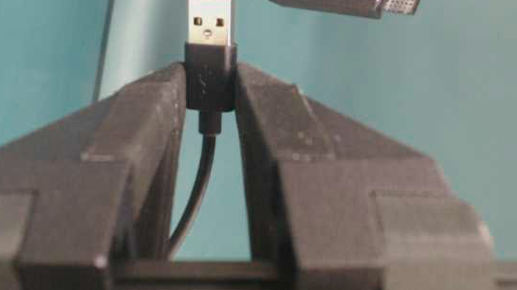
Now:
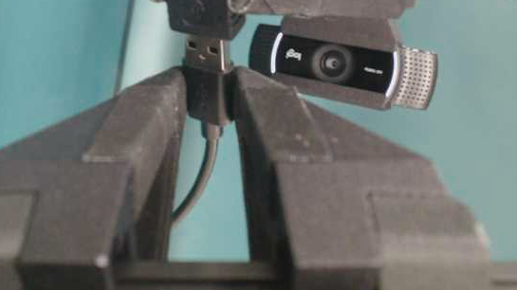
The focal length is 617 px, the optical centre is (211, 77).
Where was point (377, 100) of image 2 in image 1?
[368, 4]
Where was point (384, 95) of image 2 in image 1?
out of view
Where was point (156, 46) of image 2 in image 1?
out of view
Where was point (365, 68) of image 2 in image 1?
out of view
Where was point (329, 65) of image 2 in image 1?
out of view
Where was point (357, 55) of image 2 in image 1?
out of view
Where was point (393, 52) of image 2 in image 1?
out of view
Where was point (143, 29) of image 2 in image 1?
out of view
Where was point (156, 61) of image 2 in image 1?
out of view
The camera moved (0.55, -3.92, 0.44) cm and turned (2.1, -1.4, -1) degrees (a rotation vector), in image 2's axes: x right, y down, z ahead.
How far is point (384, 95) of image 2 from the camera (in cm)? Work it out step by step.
In image 1: out of view, so can't triangulate
Depth ≈ 35.0 cm
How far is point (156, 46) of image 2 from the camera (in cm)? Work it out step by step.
In image 1: out of view, so can't triangulate
Depth ≈ 54.6 cm
